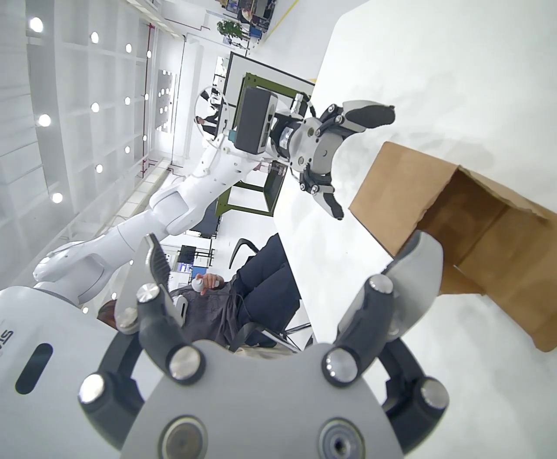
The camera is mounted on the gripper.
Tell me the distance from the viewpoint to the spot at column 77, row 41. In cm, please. 374 cm
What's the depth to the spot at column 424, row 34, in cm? 25 cm
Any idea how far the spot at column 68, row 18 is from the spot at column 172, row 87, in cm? 280 cm
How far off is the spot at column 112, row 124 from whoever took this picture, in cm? 536 cm
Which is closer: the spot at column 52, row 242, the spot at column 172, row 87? the spot at column 52, row 242
